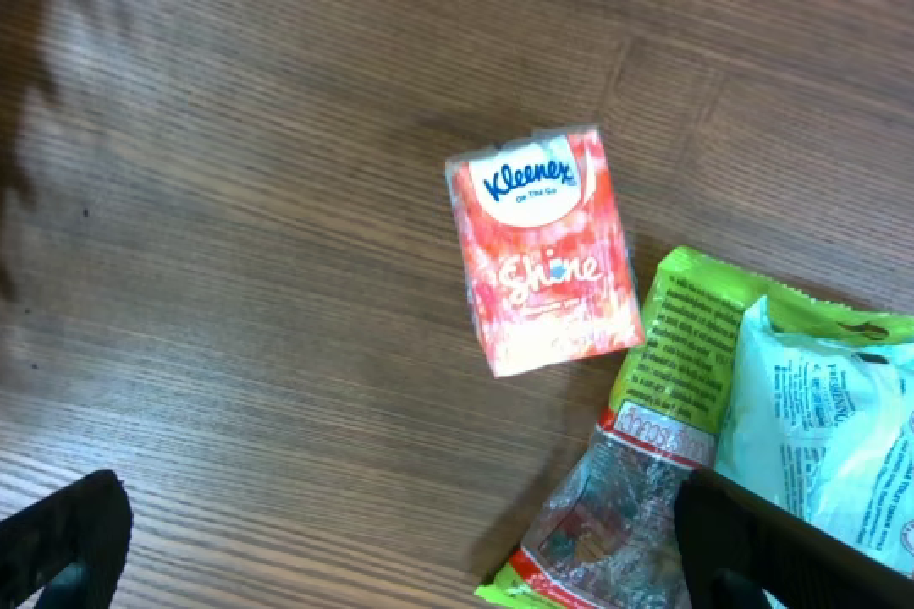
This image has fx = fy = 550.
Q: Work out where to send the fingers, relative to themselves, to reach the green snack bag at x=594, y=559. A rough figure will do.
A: Right: 75mm / down: 112mm / forward: 79mm
